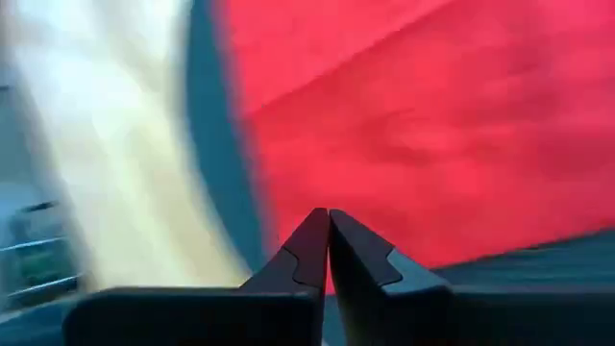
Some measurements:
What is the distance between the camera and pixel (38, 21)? 0.338 m.
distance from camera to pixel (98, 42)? 0.278 m.
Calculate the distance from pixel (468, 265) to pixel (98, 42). 0.332 m.
